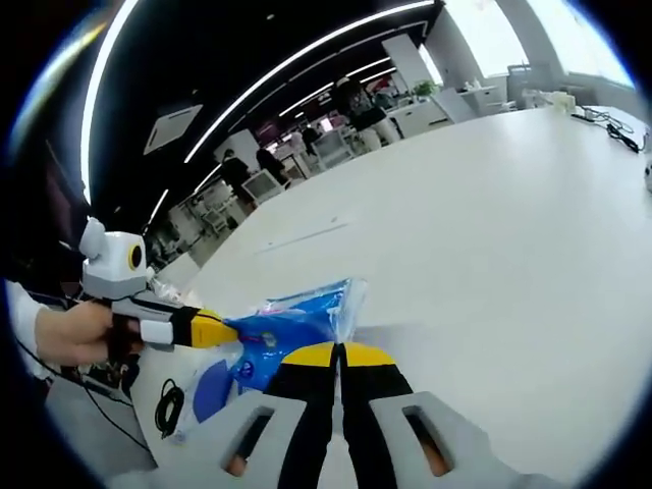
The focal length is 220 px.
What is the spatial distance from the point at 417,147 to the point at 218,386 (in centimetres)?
79.7

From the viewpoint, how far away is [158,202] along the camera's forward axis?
167.17 inches

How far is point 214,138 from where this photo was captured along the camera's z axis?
4465 millimetres

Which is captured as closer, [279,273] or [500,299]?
[500,299]

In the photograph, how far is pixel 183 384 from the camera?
258 mm

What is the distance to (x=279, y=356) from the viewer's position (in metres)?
0.175

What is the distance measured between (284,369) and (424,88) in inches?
140.21

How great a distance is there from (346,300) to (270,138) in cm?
362.1

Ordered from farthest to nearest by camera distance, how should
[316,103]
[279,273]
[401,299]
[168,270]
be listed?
[316,103]
[168,270]
[279,273]
[401,299]

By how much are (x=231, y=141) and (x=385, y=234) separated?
604.3 centimetres

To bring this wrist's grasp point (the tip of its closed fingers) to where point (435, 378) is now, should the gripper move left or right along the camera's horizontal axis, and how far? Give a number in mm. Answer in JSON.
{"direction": "right", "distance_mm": 67}

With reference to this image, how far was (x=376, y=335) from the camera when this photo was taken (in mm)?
198

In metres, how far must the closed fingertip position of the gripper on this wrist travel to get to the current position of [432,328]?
0.089

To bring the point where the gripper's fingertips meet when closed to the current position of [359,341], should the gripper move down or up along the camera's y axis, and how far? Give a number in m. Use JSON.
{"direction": "down", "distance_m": 0.039}

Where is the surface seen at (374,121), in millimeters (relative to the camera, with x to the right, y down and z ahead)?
(457, -1512, 2226)

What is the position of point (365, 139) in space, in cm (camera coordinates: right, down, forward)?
(36.9, -138.7, 246.9)

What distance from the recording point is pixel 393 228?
32.9 centimetres

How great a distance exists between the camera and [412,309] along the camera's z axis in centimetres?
20.1

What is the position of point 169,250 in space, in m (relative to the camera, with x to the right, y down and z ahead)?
(-4.497, 0.048, 4.546)

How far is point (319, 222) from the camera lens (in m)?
0.506

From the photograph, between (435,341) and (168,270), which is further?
(168,270)

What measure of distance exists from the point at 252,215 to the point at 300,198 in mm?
421

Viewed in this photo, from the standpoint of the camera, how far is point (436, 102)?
846mm

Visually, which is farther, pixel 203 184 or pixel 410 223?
pixel 203 184

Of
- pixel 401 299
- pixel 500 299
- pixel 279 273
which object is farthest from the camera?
pixel 279 273

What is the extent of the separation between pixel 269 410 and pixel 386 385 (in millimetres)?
41

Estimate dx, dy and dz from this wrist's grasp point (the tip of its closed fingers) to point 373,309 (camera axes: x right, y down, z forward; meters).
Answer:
(0.029, 0.011, 0.099)
